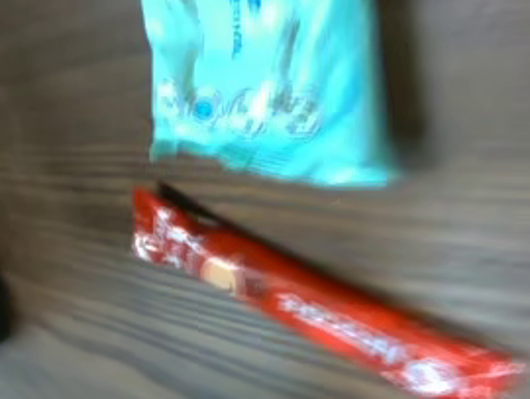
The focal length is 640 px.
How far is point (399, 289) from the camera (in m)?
0.217
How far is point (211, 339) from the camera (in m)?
0.291
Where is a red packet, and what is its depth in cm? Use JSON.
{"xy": [454, 372], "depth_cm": 21.0}
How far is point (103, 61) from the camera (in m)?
0.250
